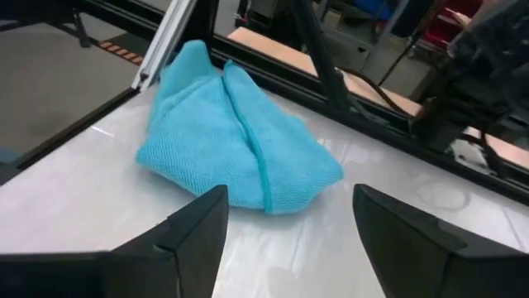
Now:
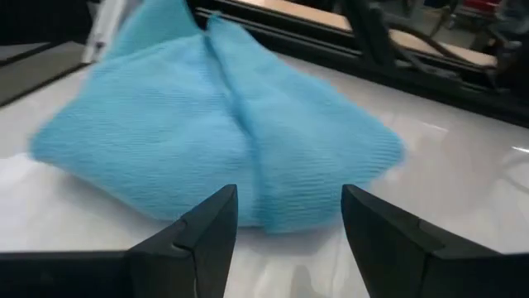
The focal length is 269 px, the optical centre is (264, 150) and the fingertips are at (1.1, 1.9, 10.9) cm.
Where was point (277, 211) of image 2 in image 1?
[273, 201]
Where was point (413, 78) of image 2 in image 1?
[360, 121]
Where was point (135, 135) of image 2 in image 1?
[195, 153]
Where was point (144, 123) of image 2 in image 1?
[198, 146]
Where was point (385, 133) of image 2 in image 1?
[333, 163]
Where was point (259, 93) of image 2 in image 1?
[261, 129]
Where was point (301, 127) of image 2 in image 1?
[287, 155]
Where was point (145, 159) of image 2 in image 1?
[202, 168]
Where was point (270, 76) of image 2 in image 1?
[268, 115]
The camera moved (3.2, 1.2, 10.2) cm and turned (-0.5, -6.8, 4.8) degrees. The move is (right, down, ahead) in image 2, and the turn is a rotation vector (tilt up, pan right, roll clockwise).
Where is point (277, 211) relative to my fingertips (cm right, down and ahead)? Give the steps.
Same point in image 1: (273, 201)
Lens distortion: small
Without the rotation = (273, 201) rotated by (0.5, 6.8, -4.8) degrees = (309, 197)
Disparity in x = 309 - 277 = 32 px
Pixels from centre = 309 - 264 = 45 px
Depth = (focal length * move right - pixels from centre * move ahead) / disparity = (269 * 3.2 - 45 * 10.2) / 32 = (860.8 - 459) / 32 = 401.8 / 32 = 12.6 cm
Right of the camera = (x - centre x) * depth / focal length = (277 - 264) * 12.6 / 269 = 0.6 cm
Down from the camera = (y - centre y) * depth / focal length = (211 - 150) * 12.6 / 269 = 2.9 cm
From the fingertips = (right, down, depth) - fingertips = (0.6, 2.9, 12.6) - (1.1, 1.9, 10.9) = (-0.5, 1.0, 1.7) cm
Between the fingers? maybe
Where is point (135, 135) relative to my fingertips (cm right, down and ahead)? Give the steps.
Same point in image 1: (195, 153)
Lens distortion: small
Without the rotation = (195, 153) rotated by (0.5, 6.8, -4.8) degrees = (229, 155)
Disparity in x = 229 - 135 = 94 px
Pixels from centre = 229 - 264 = -35 px
Depth = (focal length * move right - pixels from centre * move ahead) / disparity = (269 * 3.2 - (-35) * 10.2) / 94 = (860.8 - (-357)) / 94 = 1217.8 / 94 = 13.0 cm
Right of the camera = (x - centre x) * depth / focal length = (135 - 264) * 13.0 / 269 = -6.2 cm
Down from the camera = (y - centre y) * depth / focal length = (135 - 150) * 13.0 / 269 = -0.7 cm
From the fingertips = (right, down, depth) - fingertips = (-6.2, -0.7, 13.0) - (1.1, 1.9, 10.9) = (-7.3, -2.6, 2.1) cm
Between the fingers? no
